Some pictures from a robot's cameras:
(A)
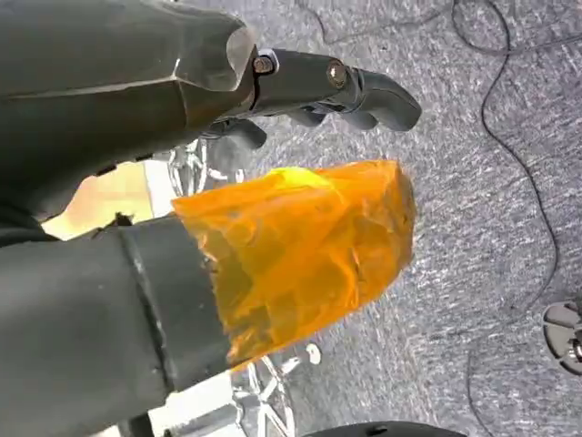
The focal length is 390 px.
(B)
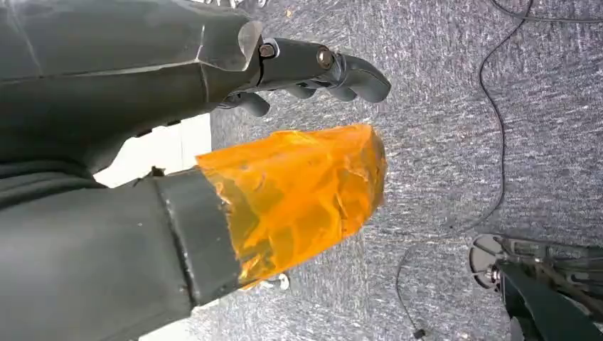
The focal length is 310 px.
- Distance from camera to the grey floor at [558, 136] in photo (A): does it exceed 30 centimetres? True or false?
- true
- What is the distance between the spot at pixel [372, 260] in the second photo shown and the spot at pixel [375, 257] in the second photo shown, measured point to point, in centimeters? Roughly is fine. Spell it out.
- one centimetre
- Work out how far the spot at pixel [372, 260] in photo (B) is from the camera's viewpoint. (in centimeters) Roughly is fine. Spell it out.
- sixty-five centimetres
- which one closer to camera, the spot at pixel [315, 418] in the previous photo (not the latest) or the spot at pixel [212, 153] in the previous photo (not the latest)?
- the spot at pixel [315, 418] in the previous photo (not the latest)
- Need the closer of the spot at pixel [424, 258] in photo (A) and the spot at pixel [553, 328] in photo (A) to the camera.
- the spot at pixel [553, 328] in photo (A)
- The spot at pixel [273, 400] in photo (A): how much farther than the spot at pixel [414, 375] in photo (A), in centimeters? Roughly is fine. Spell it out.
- twenty-five centimetres
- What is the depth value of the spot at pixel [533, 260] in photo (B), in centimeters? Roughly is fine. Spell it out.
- forty centimetres
